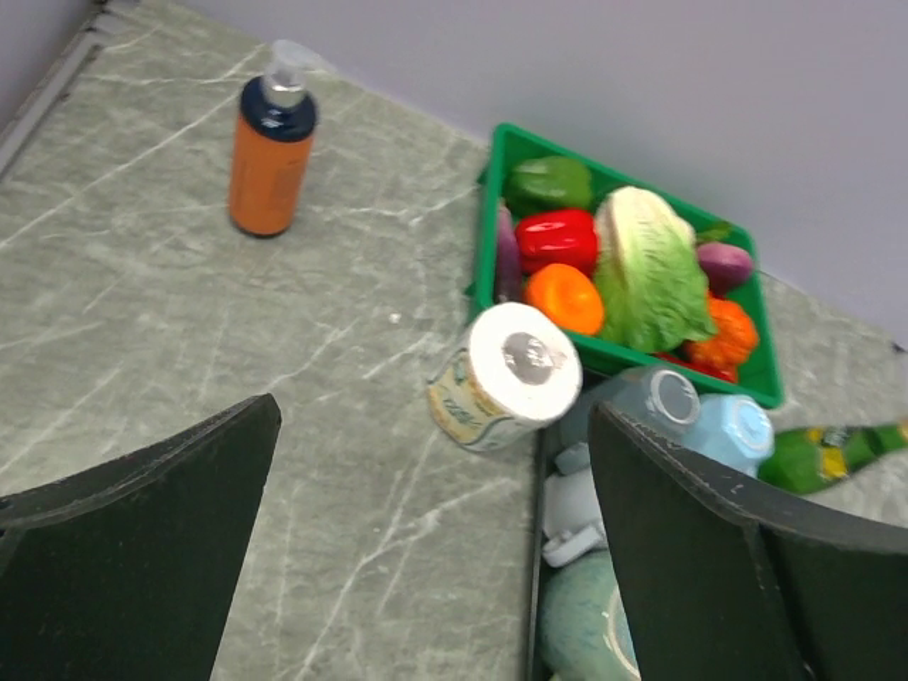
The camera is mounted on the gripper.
Which direction, right or left, gets the roll at pixel (x=508, y=379) over to the orange soap bottle at pixel (x=278, y=114)? Left.
Which direction in the image, down or up, should the orange soap bottle at pixel (x=278, y=114) be moved toward the roll at pixel (x=508, y=379)? Down.
Is the roll at pixel (x=508, y=379) too wide to fit between gripper fingers that open to 23 centimetres? (yes/no) No.
Considering the gripper fingers open to 10 centimetres, is the orange soap bottle at pixel (x=278, y=114) narrow enough to fit between them? (yes/no) Yes.
